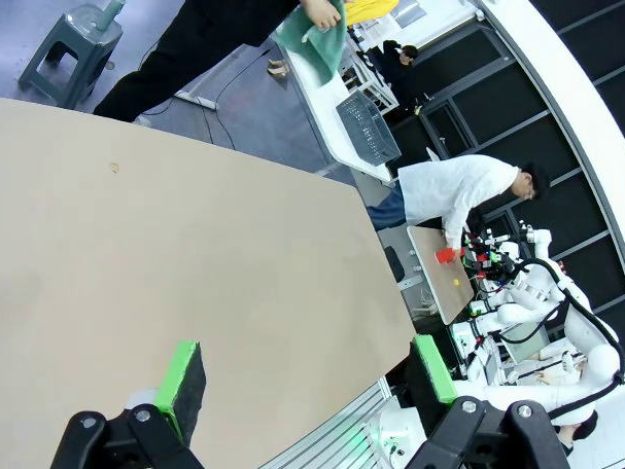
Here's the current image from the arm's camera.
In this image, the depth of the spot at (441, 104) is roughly 4.10 meters.
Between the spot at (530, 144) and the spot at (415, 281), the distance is 2.68 meters.
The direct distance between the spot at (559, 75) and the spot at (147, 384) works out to 4.63 meters.
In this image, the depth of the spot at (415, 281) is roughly 2.16 meters.
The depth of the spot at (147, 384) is 0.41 meters.
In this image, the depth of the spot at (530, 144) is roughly 3.62 meters.
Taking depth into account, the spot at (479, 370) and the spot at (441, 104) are 3.21 meters apart.
